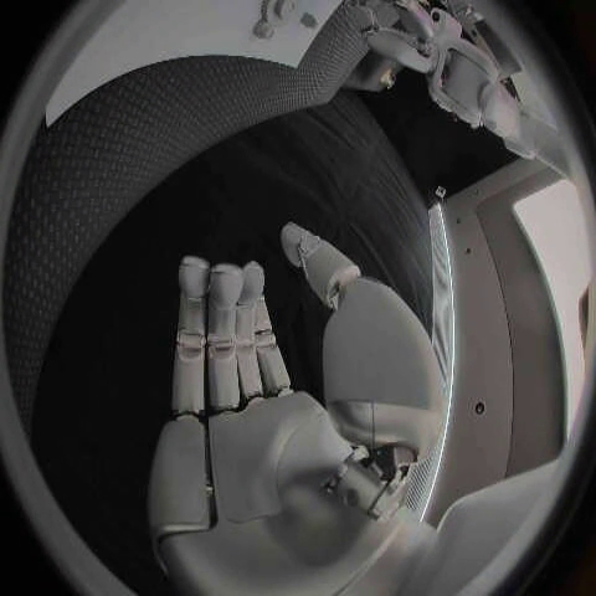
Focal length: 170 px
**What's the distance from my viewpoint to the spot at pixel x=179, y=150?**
17.6 centimetres

